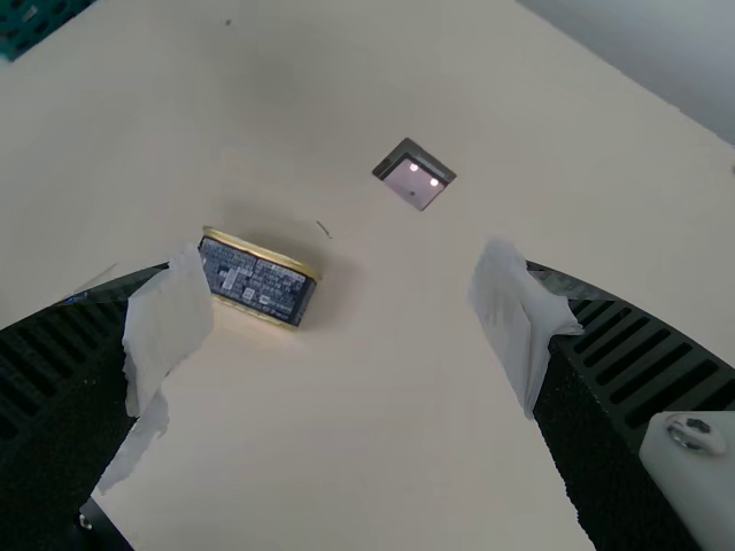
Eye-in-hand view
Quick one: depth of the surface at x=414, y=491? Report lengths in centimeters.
Roughly 34.2 cm.
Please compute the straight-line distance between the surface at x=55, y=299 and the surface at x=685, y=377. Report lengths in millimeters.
Roughly 450 mm.
